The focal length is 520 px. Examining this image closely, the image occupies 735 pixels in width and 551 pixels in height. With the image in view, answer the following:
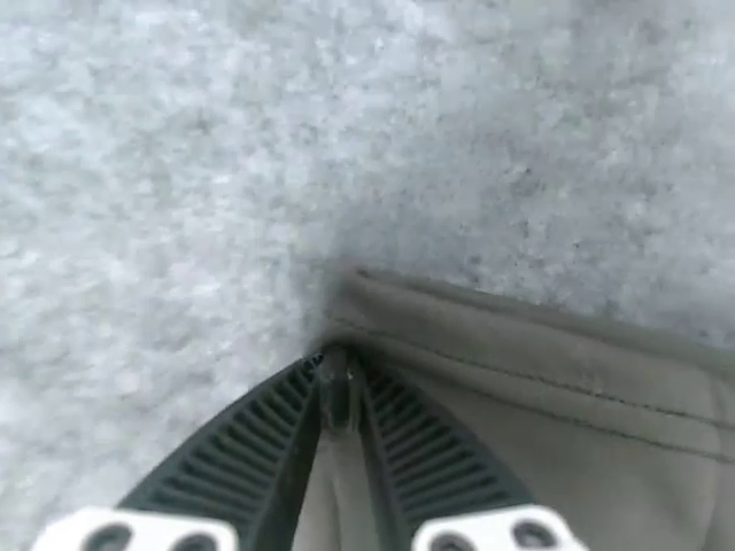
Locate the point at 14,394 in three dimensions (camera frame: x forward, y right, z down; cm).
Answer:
(12.3, -8.7, 2.8)

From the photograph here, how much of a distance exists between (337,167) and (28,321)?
0.261 feet

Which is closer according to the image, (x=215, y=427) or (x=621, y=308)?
(x=215, y=427)

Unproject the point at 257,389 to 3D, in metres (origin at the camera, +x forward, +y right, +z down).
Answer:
(0.110, -0.026, 0.024)

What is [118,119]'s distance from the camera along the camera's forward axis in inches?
4.37

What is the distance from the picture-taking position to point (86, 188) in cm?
11.4

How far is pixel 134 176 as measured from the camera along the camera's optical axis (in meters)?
0.11

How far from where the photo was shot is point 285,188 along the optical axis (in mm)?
116

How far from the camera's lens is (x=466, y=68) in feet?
0.37

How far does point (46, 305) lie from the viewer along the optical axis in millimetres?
119

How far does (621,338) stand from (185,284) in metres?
0.10

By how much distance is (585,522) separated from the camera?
131 millimetres

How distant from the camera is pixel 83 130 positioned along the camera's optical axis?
0.11 m

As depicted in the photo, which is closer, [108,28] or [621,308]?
[108,28]

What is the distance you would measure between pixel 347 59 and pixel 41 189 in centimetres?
7.2

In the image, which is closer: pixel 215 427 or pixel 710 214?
pixel 215 427

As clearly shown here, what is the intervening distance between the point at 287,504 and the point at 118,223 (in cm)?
7.1

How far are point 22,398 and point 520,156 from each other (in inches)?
5.13

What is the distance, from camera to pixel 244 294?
0.12 meters

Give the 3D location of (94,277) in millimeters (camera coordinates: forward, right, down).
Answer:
(118, -64, 0)
